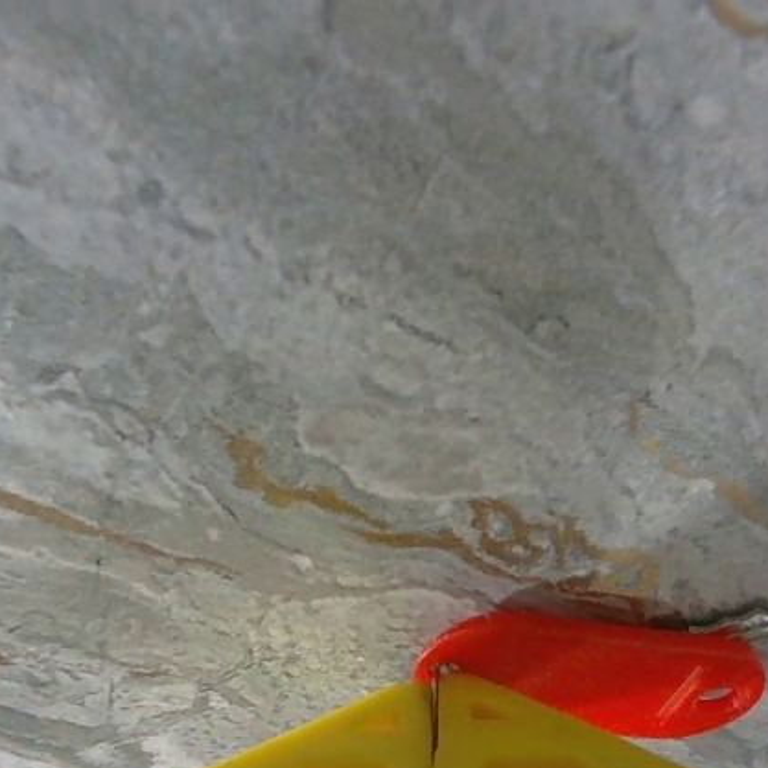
how much do we translate the arm in the plane at right angles to the fingers to target the small red tag
A: left: 2.2 cm and up: 0.4 cm B: right: 2.2 cm and up: 0.4 cm
B: right: 2.2 cm and up: 0.4 cm
